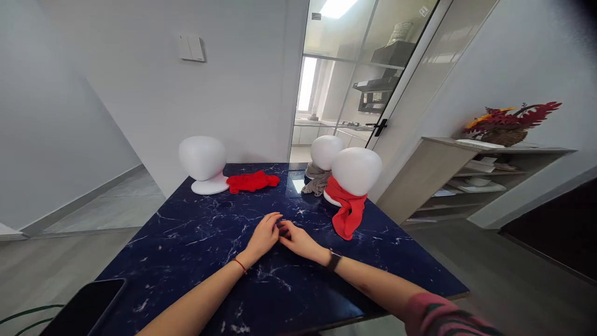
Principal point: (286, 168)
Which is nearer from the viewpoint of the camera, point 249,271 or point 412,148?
point 249,271

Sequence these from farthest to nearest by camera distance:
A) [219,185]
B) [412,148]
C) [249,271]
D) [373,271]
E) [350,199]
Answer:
[412,148], [219,185], [350,199], [249,271], [373,271]

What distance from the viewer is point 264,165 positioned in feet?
2.884

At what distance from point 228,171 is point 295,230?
0.577m

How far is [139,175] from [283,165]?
7.377ft

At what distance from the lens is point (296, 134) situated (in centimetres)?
320.4

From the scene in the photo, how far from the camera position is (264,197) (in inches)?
23.53

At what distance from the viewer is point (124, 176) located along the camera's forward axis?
6.590ft

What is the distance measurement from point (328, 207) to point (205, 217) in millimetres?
438

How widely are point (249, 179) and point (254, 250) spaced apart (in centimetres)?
38.5

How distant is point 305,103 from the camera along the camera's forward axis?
3233 millimetres

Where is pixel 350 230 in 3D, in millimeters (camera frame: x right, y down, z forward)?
(200, 258, 454)

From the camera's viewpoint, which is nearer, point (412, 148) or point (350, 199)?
point (350, 199)

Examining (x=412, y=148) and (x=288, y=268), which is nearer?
(x=288, y=268)

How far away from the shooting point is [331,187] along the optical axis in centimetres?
56.1

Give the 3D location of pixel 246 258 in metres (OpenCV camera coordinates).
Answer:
(-0.087, 0.263, 0.317)

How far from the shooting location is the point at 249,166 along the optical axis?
2.771 feet

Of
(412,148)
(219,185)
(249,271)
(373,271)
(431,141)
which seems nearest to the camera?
(373,271)

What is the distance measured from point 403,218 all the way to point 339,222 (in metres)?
1.269

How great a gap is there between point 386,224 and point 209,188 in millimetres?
692

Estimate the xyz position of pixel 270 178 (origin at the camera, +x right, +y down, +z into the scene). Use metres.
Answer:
(-0.075, 0.063, 0.683)

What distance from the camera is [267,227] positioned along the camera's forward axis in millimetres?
368

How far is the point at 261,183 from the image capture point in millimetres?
649
